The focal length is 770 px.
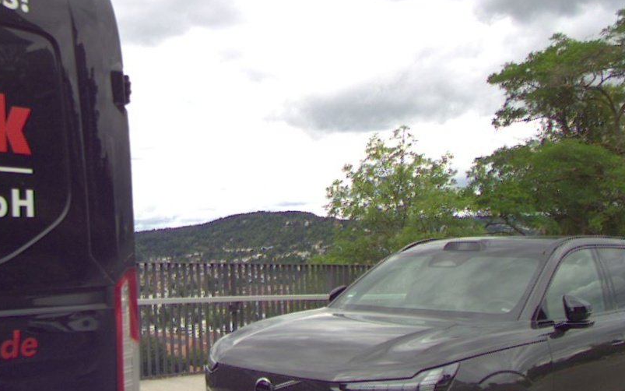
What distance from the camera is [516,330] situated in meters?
4.88

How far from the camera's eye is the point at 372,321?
4.91m

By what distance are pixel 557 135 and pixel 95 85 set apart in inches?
855

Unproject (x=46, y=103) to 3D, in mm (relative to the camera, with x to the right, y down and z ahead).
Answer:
(-857, -291, 2419)

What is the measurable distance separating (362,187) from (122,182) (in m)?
20.2

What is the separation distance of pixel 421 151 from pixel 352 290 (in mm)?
18508

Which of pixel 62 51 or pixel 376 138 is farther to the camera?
pixel 376 138

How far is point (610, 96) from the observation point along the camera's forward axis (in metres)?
23.8

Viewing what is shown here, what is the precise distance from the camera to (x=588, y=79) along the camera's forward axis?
24418 millimetres

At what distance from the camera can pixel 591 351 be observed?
5239 mm

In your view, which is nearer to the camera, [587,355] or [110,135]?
[110,135]

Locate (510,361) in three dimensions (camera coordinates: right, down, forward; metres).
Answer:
(1.03, 0.87, 4.40)

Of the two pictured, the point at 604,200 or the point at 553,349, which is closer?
the point at 553,349

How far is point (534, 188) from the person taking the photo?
73.8 feet

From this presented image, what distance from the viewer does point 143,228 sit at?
2572 millimetres

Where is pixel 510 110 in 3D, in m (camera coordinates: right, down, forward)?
(5.99, -2.50, 26.47)

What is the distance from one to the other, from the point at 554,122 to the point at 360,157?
21.3 feet

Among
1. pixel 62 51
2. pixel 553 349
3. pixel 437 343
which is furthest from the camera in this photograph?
pixel 553 349

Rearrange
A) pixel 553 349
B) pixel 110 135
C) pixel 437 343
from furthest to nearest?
pixel 553 349 → pixel 437 343 → pixel 110 135

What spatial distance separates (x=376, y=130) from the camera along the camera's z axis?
24044 millimetres

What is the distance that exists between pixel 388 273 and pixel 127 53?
400 cm

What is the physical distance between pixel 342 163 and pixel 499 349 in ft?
62.3

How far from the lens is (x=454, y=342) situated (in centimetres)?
447
